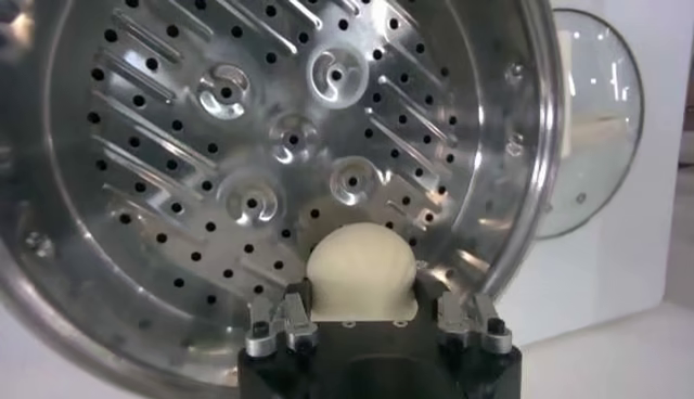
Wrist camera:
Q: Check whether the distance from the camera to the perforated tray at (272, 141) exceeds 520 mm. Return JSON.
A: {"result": false}
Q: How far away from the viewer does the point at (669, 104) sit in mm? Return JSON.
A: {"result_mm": 494}
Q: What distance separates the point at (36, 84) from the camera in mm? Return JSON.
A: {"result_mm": 193}
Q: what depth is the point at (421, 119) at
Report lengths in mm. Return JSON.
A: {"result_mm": 260}
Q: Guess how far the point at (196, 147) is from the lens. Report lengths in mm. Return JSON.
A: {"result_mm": 228}
